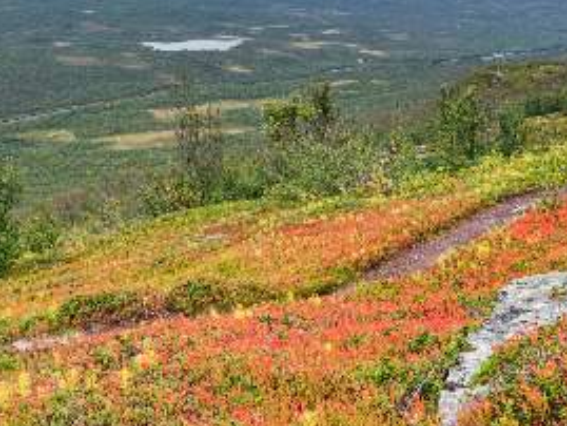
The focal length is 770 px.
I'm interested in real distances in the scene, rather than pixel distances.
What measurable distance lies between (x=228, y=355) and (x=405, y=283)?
305 inches

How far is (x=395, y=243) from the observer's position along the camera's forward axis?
3138cm

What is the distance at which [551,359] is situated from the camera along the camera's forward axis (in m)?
13.7

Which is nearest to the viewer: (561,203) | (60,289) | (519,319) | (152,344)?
(519,319)

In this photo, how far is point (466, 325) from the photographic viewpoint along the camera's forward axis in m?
17.3

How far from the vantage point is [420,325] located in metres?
19.0

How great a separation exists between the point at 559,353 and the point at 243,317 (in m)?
11.6

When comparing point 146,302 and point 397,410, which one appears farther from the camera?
point 146,302

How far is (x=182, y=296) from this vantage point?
29.9m

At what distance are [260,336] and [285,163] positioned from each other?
58723 mm

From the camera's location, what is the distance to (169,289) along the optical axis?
30469mm

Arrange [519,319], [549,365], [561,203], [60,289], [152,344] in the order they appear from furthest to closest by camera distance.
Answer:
1. [60,289]
2. [561,203]
3. [152,344]
4. [519,319]
5. [549,365]

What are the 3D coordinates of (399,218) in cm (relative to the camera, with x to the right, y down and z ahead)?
(541, 23, 3527)

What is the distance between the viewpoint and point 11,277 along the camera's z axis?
49329 mm

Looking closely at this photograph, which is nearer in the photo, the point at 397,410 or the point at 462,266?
the point at 397,410

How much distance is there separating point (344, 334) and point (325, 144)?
50.1 meters

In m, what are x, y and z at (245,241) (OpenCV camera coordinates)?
(-1.88, 1.45, 40.67)

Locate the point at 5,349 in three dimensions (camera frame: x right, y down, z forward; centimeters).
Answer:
(-920, 449, 2680)

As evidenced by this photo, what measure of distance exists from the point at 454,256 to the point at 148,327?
10.5m

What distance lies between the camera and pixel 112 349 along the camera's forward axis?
21.8m

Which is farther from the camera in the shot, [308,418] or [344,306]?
[344,306]

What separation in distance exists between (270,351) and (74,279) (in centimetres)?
2334

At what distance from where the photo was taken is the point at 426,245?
31.6 metres
